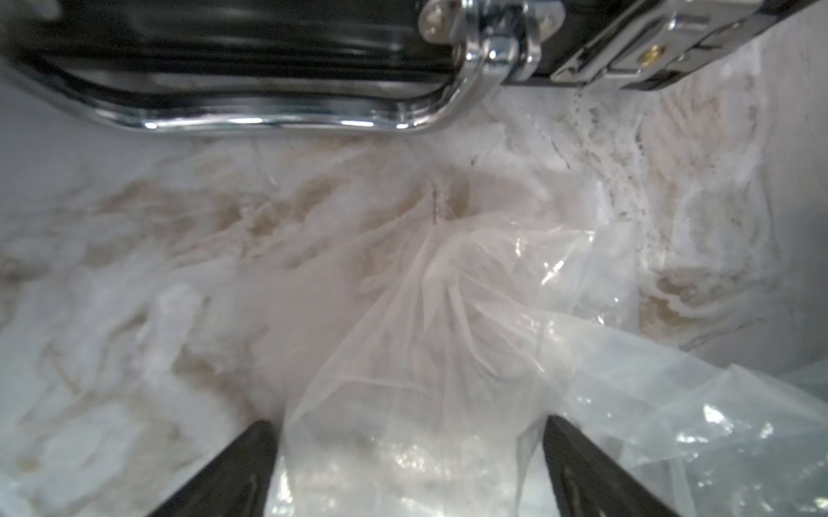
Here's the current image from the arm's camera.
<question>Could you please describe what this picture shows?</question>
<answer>A clear plastic bag lies on a marbled white and brown surface near the dark tips of a gripper, with a black case that has a shiny metal handle and latch at the top.</answer>
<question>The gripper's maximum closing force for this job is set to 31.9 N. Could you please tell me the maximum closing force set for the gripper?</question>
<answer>The maximum closing force is set to 31.9 N.</answer>
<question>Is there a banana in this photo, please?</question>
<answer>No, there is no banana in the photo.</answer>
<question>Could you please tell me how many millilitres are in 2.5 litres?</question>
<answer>There are 2,500 millilitres in 2.5 litres.</answer>
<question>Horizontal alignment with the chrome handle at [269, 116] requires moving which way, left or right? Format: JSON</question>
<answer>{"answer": "left"}</answer>
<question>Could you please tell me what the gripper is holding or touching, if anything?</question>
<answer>Apparently a clear plastic bag.</answer>
